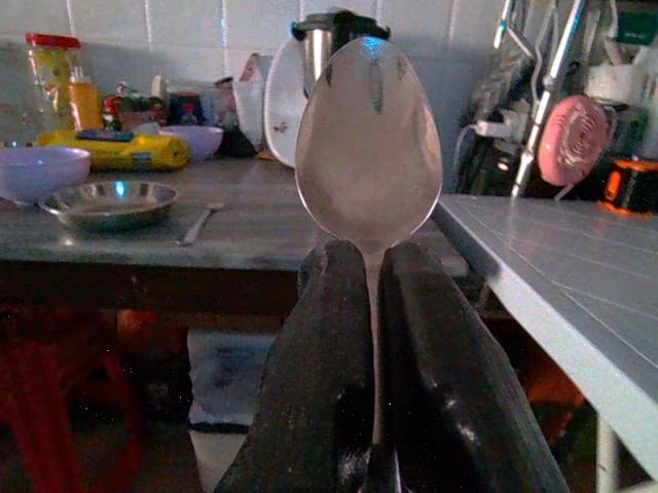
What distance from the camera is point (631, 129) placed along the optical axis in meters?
0.746

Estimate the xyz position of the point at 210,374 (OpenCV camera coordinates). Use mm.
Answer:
(-254, 295, 912)

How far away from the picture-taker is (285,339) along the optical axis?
0.216ft

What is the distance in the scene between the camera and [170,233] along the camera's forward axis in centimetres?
48.9

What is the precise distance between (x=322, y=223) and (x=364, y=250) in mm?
14

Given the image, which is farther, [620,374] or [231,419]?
[231,419]

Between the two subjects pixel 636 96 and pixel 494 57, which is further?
pixel 494 57

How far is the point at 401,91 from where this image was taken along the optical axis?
0.119 m

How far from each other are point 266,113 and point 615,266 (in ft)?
2.055

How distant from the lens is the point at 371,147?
0.378 feet

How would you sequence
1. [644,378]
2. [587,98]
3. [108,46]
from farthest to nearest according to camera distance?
[108,46] → [587,98] → [644,378]

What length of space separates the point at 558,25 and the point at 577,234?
37.3 cm

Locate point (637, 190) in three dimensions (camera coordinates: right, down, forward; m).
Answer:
(0.498, -0.078, 0.665)

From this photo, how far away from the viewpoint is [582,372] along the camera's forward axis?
1.002 feet

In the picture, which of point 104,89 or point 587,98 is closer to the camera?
point 587,98

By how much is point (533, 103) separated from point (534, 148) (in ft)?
0.261

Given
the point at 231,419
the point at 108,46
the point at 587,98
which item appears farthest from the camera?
the point at 108,46

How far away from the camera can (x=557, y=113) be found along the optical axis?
0.666m

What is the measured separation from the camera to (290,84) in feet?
2.762

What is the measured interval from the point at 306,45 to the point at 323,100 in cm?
74.9

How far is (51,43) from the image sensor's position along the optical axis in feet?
2.969

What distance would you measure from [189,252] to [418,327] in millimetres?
415

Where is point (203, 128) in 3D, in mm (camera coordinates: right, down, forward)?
(-277, -248, 938)
